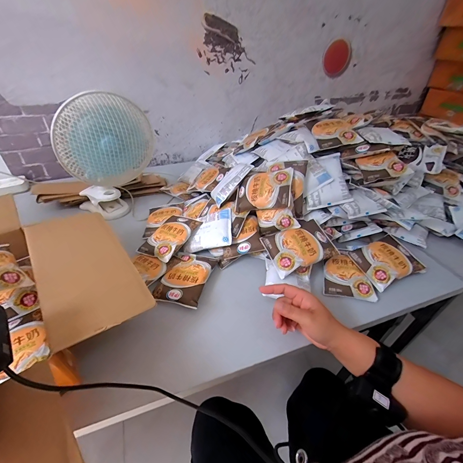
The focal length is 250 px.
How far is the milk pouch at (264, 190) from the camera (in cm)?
57.8
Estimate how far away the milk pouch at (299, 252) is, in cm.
52.5
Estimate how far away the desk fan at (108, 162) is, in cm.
62.4
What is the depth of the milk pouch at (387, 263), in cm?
54.1
